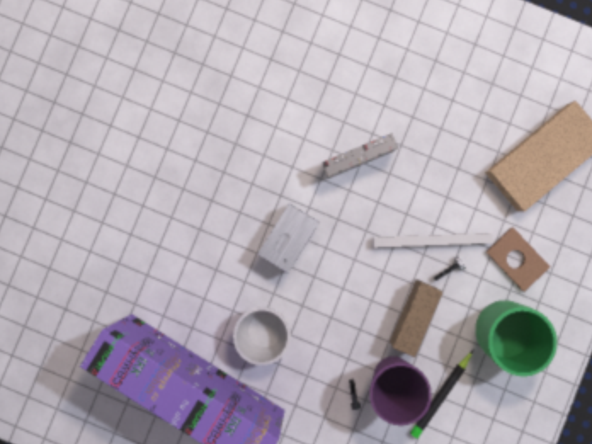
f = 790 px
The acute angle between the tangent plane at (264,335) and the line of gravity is 89°.
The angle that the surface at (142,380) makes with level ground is 0°.
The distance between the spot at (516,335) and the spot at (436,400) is 5 inches.
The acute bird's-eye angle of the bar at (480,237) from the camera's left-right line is 2°.
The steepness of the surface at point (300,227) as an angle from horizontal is 0°.
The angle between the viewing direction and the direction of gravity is 2°.
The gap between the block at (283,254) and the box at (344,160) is 2 inches.
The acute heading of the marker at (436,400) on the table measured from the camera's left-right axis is 55°.
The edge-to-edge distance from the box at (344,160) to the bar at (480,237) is 4 inches.
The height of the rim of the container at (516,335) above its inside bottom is 4 inches.
